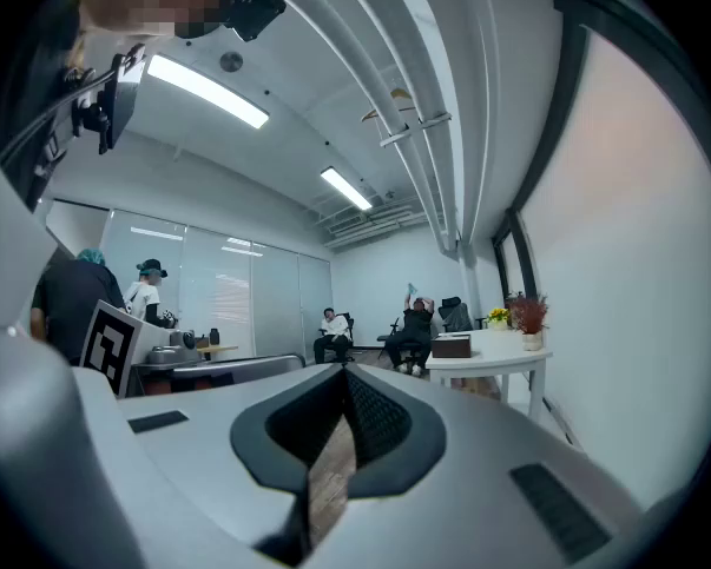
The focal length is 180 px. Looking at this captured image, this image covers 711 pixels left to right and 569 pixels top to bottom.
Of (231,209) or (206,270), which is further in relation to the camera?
(231,209)

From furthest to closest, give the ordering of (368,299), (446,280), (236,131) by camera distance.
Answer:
(368,299) → (446,280) → (236,131)

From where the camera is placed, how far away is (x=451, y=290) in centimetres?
347.8

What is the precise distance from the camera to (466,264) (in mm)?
2982

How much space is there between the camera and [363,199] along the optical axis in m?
2.835

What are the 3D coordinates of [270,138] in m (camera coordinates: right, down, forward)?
(-1.224, -2.138, 1.989)

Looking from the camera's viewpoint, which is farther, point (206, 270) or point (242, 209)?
point (242, 209)

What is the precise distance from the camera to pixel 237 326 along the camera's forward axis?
246.3 centimetres

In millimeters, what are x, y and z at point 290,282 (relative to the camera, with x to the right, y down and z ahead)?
(-1330, -44, 3527)

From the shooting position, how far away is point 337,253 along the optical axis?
4847mm

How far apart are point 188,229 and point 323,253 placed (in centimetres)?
308.6

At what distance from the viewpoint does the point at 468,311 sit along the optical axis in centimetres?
289.9

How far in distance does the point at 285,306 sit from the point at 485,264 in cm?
347.0

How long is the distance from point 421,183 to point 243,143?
2.649m

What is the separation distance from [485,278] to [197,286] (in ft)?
13.439

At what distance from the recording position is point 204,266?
213.9 cm

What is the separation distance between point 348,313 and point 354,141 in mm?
3183

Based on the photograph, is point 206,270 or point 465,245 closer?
point 206,270

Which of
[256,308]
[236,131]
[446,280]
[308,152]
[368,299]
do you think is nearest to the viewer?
[236,131]

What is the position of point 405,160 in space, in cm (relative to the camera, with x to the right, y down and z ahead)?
(35.4, -85.9, 107.2)

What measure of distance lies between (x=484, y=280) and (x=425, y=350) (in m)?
1.333

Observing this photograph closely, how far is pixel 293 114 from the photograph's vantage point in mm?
1676

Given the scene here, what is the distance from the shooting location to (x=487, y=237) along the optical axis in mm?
2192
